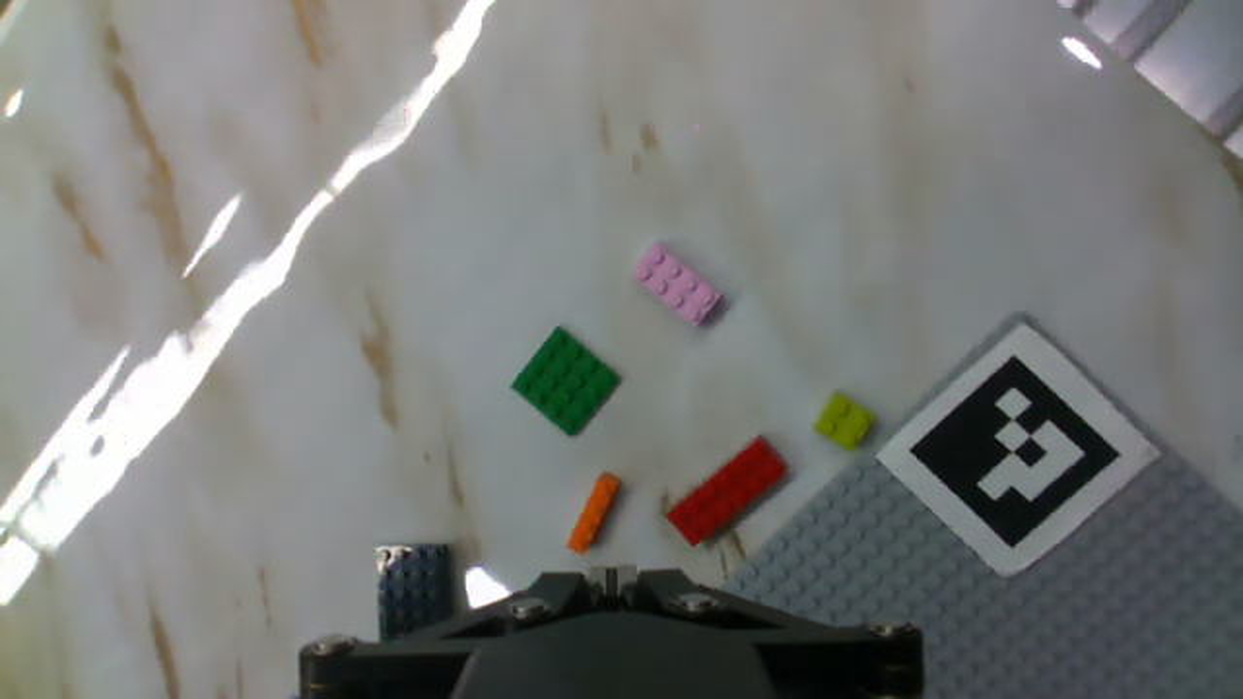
To drag the grey studded baseplate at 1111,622 away from the centre of the photo, which way should it be pulled, left or right? Answer: Right
If a pointer landed on the grey studded baseplate when it was meant for the green brick at 568,381, which direction would correct it, left or right? Answer: Left
Trimming the image from the bottom edge upward, which of the grey studded baseplate or the green brick at 568,381 stays visible longer? Answer: The green brick
If the photo were flipped upside down, which of the green brick at 568,381 or the grey studded baseplate would end up nearer the bottom edge? Answer: The green brick
